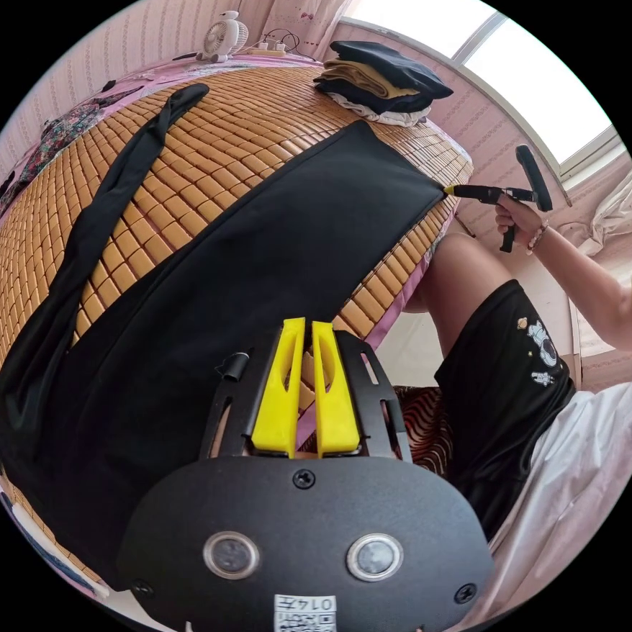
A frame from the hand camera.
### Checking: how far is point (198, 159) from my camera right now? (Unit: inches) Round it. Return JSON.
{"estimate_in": 9}

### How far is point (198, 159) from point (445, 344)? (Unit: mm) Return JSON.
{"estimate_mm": 563}

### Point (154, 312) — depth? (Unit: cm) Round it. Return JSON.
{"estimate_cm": 17}

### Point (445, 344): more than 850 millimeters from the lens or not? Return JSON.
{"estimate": false}

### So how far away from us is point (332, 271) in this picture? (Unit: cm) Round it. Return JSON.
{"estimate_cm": 24}

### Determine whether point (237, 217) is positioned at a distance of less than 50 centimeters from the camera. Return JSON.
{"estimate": true}

